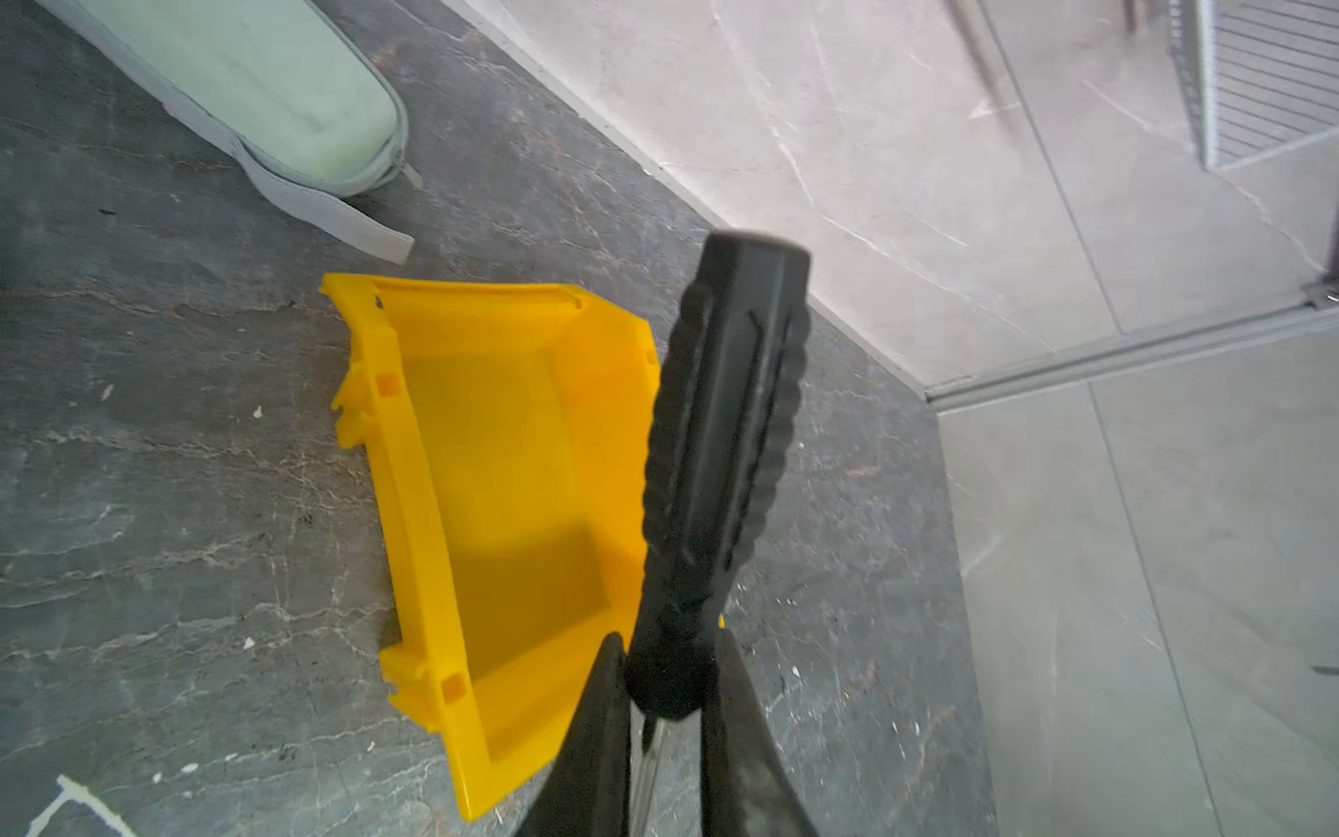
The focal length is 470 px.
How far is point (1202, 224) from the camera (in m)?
0.437
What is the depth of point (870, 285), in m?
0.546
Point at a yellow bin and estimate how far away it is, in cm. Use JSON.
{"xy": [495, 396], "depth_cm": 25.0}
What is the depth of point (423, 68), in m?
0.273
